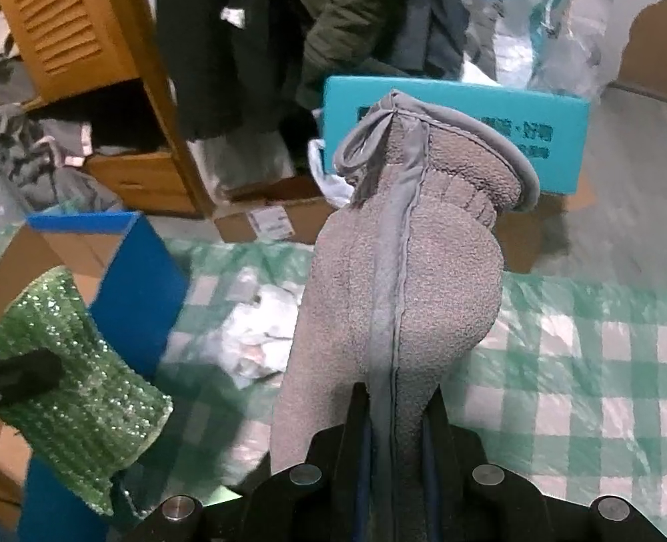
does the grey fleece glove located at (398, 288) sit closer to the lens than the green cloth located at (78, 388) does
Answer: yes
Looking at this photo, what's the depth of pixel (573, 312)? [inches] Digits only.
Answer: 12.4
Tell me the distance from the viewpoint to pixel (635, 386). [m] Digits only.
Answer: 0.274
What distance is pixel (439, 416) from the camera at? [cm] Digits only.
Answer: 9.5
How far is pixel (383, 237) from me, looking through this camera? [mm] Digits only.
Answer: 115
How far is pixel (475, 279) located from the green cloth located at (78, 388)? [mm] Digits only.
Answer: 185
